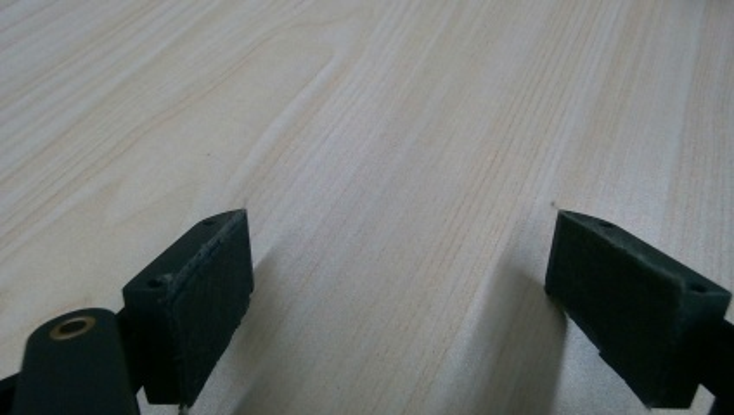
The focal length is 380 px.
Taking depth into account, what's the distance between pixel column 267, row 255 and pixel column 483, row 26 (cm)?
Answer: 13
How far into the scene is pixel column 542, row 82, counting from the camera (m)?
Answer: 0.14
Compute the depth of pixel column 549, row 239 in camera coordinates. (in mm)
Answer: 108
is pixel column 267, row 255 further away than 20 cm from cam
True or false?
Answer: False.
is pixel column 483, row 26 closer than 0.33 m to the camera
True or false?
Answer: True.
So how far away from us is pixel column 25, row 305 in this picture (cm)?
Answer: 10
